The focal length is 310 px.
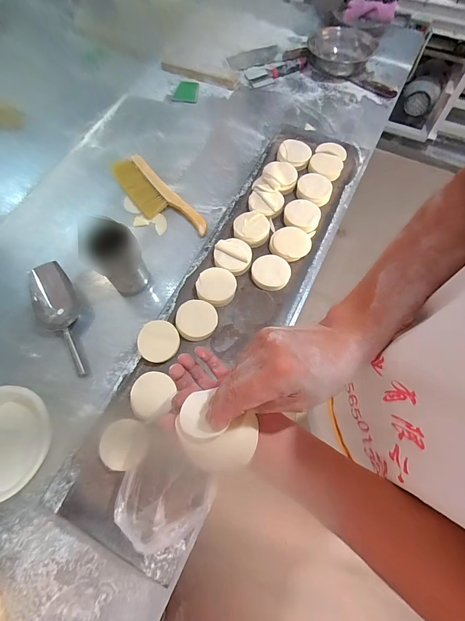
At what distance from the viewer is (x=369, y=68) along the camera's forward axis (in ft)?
3.62

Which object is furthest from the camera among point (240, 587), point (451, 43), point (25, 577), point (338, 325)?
point (451, 43)

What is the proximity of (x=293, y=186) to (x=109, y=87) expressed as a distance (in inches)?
30.90

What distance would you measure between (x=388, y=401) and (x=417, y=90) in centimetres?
252.7

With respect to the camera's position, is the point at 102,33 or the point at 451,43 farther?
the point at 451,43

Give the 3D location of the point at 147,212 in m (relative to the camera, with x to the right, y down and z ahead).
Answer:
(-0.228, -0.261, 0.825)

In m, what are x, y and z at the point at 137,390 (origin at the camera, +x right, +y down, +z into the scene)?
(-0.185, 0.155, 0.603)

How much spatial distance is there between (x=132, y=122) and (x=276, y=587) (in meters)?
1.70

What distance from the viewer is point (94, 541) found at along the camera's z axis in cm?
54.1

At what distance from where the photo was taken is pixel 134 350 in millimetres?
677

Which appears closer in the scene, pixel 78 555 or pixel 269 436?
pixel 269 436

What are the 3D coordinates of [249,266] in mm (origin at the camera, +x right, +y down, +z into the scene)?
(40, -104, 735)

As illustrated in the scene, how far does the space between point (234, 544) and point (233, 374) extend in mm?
1163

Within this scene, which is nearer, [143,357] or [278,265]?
[143,357]

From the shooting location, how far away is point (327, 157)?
2.882ft

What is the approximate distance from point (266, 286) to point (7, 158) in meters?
0.81

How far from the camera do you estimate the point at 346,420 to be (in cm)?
42.0

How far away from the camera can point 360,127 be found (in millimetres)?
984

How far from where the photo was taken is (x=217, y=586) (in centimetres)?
112.5

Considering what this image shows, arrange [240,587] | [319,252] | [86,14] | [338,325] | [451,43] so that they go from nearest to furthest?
[338,325]
[319,252]
[86,14]
[240,587]
[451,43]

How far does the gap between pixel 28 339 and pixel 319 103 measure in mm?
1121

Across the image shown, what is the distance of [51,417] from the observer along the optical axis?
630 mm

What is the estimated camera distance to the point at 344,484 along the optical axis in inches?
12.50
